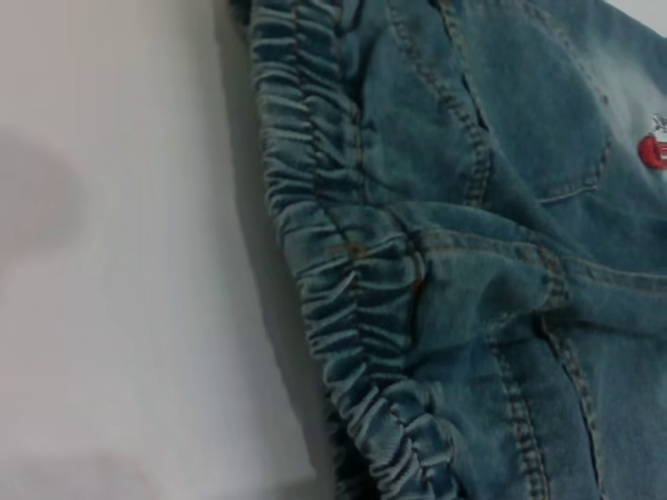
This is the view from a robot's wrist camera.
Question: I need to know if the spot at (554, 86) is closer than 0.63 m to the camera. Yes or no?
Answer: Yes

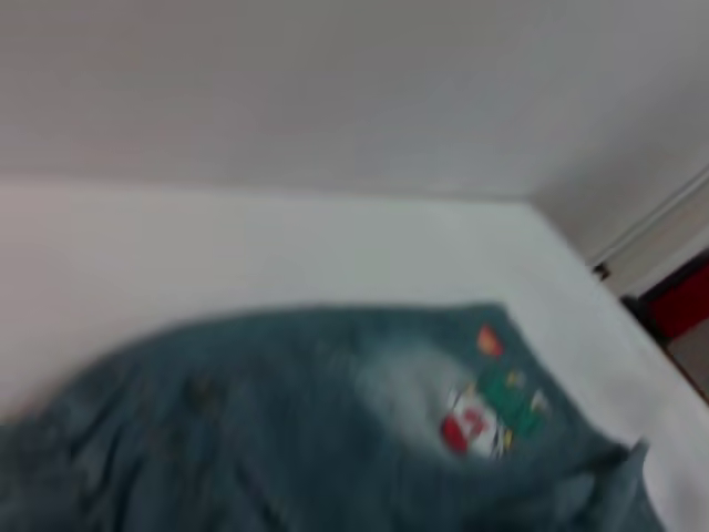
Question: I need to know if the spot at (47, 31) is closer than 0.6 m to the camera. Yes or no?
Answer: Yes

